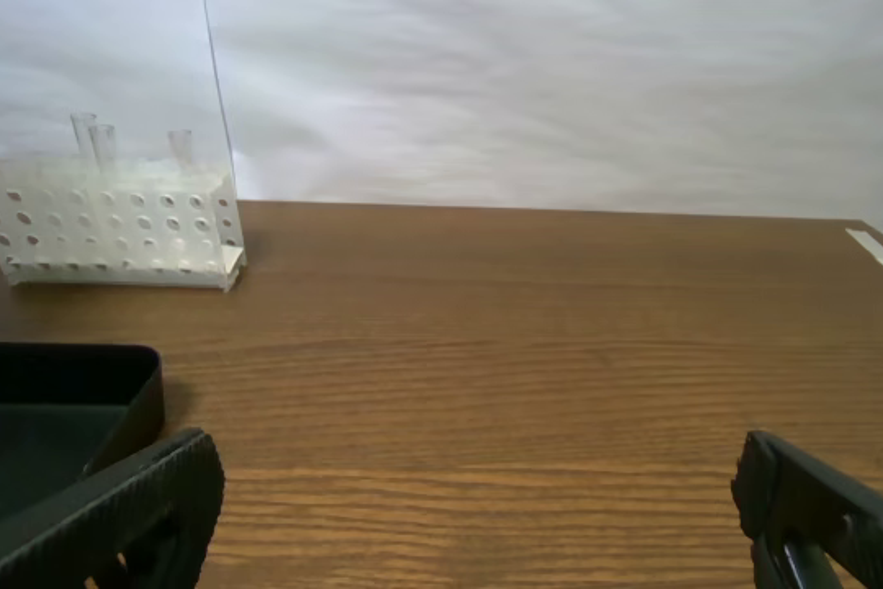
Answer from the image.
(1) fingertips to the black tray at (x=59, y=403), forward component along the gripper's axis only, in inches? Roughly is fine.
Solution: 7 in
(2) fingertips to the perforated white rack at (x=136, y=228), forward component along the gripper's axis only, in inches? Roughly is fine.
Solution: 13 in
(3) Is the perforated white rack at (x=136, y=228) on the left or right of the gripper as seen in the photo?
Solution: Left
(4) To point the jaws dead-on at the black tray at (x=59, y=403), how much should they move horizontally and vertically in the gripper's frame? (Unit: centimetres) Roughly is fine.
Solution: 26 cm left, then 14 cm down
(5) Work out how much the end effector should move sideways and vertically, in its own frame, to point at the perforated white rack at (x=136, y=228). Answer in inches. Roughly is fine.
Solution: 11 in left, then 3 in down
